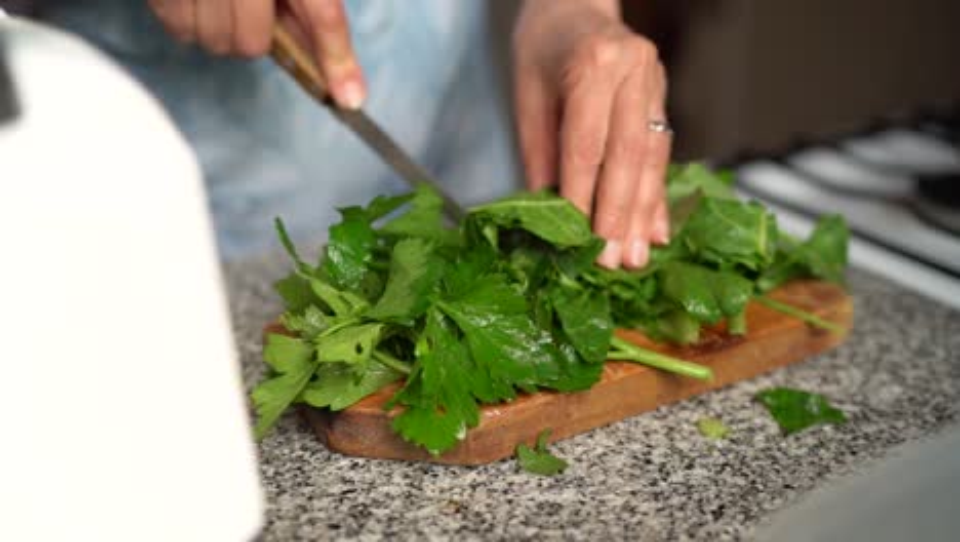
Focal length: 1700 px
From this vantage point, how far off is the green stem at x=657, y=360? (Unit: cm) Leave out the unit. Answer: 70.0
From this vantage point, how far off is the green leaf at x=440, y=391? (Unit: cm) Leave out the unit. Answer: 64.9
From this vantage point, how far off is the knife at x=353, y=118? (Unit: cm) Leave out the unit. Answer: 77.3
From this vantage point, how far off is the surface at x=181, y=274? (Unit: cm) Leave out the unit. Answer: 54.7
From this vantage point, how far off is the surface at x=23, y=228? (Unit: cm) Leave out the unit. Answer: 51.6
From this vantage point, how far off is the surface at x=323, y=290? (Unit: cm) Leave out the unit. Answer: 67.1
